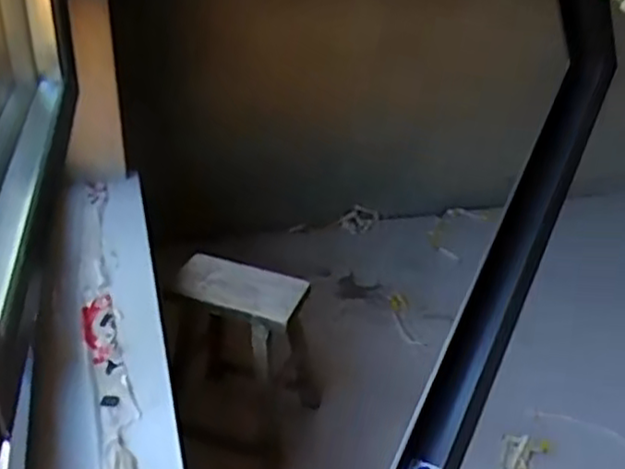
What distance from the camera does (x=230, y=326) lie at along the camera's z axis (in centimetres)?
173.2

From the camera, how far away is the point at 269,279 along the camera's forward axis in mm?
1591

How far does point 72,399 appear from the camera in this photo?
114.8 centimetres

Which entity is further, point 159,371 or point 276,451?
point 276,451

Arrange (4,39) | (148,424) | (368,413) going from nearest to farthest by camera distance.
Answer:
(4,39) < (148,424) < (368,413)

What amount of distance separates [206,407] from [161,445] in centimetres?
54.2

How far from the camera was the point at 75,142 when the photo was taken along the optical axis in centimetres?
163.8

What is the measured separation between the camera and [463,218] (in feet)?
9.297

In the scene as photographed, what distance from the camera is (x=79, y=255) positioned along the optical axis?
57.00 inches

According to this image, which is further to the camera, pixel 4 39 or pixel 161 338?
pixel 161 338

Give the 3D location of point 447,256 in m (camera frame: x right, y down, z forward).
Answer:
(0.487, 0.078, 2.556)

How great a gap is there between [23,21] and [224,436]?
3.676ft

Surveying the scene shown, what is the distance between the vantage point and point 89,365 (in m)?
1.215

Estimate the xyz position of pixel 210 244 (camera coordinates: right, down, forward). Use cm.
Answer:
(-34.5, 3.3, 239.4)

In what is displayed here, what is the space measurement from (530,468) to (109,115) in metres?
1.329

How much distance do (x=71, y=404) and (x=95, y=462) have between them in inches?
4.89

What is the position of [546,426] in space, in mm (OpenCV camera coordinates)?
(605, 494, 1828)

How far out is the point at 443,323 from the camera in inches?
84.76

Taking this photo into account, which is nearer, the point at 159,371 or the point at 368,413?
the point at 159,371

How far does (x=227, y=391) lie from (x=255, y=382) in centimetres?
9.8

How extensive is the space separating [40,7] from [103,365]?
0.652 m

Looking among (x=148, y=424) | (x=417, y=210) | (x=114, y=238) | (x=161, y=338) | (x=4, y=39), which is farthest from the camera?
(x=417, y=210)

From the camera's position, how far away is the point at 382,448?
1.883 m
